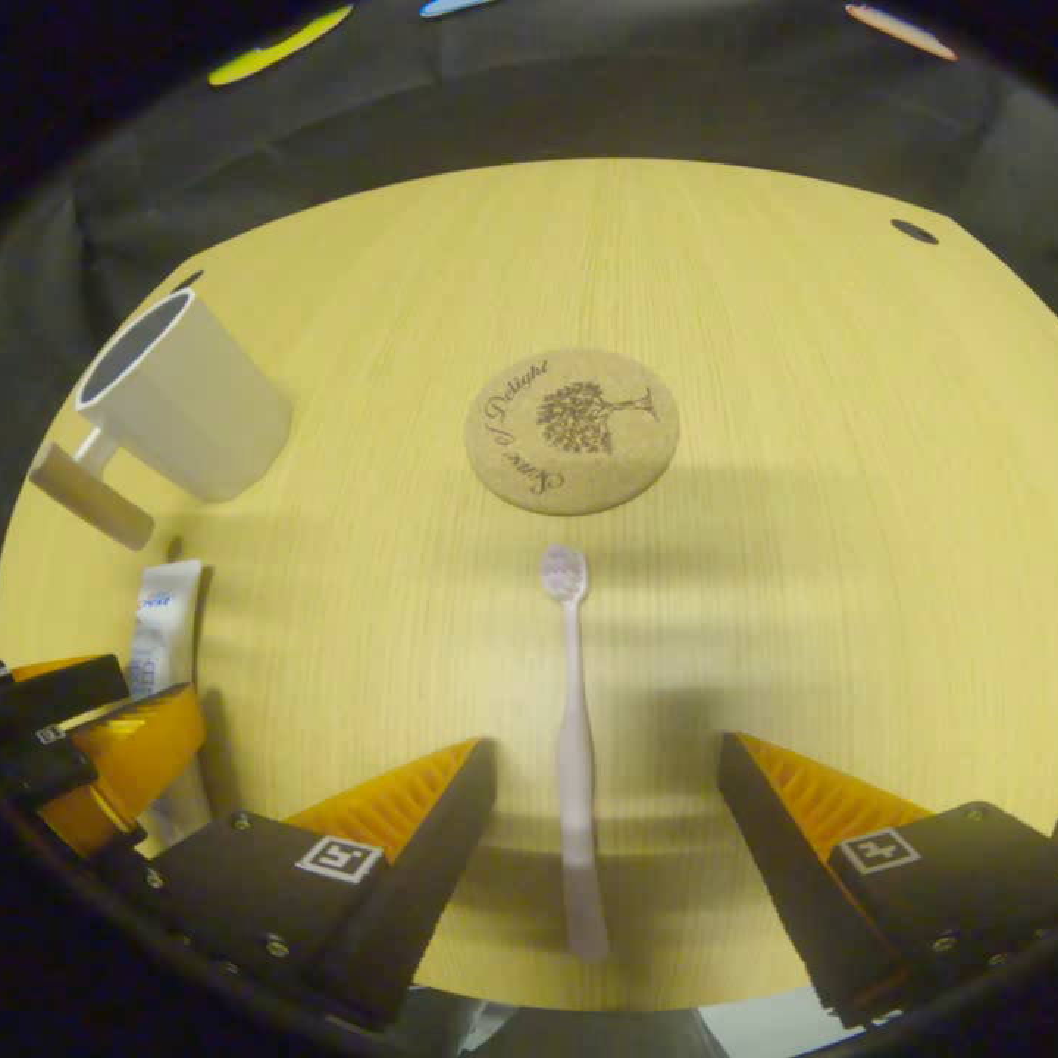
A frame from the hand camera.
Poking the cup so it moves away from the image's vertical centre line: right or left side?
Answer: right
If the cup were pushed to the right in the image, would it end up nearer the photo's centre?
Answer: yes
